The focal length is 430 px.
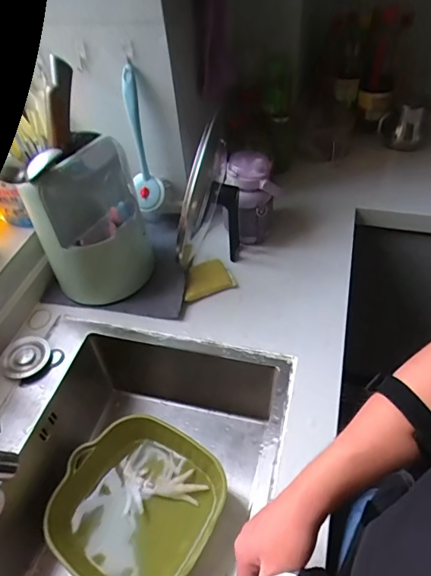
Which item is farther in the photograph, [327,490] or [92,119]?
[92,119]

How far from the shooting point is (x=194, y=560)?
62.0 cm

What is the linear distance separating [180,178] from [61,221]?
264mm

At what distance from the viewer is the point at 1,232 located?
76.6cm

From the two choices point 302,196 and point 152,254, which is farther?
point 302,196

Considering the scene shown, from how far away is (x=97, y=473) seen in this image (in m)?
0.705

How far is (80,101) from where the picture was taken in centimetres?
76.6

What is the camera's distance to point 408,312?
3.661 feet

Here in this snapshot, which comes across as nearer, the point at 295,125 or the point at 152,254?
the point at 152,254

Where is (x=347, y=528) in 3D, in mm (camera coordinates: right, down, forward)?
(166, 303, 541)

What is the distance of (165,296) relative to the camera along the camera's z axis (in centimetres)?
78.3

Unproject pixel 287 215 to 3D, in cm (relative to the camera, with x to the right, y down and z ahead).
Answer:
(15.0, -15.0, 88.9)

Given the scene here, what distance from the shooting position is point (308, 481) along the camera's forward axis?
1.317ft

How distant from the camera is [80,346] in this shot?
2.494 feet

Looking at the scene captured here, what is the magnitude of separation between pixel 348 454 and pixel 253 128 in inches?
27.46

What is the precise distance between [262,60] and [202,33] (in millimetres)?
122

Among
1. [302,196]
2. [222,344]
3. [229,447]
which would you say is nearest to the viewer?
[222,344]

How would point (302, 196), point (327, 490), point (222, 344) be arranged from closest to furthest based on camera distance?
point (327, 490) → point (222, 344) → point (302, 196)

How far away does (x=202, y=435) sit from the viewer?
822 millimetres

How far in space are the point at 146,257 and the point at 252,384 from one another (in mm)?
302

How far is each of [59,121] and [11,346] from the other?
0.374 m

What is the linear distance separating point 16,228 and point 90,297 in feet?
0.615

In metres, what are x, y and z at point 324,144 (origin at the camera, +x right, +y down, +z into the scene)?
(0.246, -0.323, 0.970)
